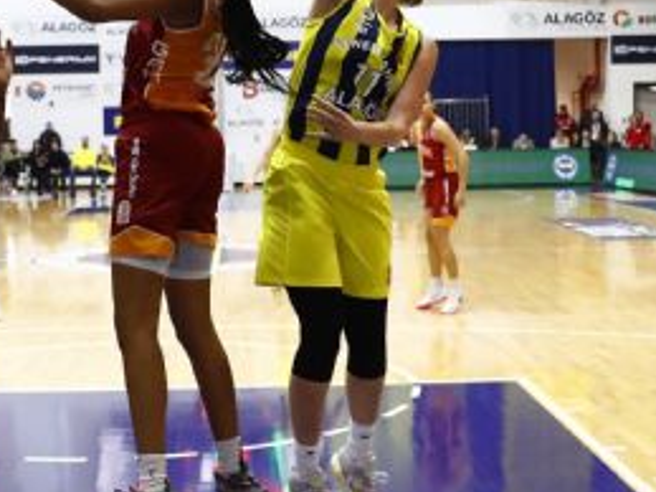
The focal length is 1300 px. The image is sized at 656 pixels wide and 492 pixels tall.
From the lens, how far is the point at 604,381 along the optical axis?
7911mm

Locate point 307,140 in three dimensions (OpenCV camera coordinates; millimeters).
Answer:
(-65, -328, 4066)

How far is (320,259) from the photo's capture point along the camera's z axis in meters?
4.04

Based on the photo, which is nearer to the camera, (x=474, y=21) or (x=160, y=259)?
(x=160, y=259)

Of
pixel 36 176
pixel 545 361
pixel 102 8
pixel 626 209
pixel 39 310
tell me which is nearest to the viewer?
pixel 102 8

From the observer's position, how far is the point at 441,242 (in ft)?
35.8

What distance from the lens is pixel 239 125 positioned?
2780cm

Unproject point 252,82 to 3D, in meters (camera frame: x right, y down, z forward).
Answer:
(-0.26, -0.55, 4.37)

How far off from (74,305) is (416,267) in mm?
4108

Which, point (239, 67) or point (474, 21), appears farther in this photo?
point (474, 21)

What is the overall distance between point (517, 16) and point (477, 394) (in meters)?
21.8

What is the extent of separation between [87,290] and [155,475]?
8420 mm

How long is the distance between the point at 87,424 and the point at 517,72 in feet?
76.0

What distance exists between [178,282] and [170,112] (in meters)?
0.54

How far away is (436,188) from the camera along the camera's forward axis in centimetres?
1091

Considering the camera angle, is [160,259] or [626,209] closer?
[160,259]

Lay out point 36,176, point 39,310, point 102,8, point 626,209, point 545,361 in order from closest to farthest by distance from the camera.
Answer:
point 102,8 < point 545,361 < point 39,310 < point 626,209 < point 36,176

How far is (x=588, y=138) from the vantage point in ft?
94.0

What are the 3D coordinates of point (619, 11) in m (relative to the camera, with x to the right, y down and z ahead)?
(6.15, -5.02, 28.52)

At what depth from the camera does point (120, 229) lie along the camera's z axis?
13.1 feet

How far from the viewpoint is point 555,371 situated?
8.22 m

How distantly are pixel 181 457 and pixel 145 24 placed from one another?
2594 millimetres

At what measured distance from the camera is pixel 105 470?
580 cm
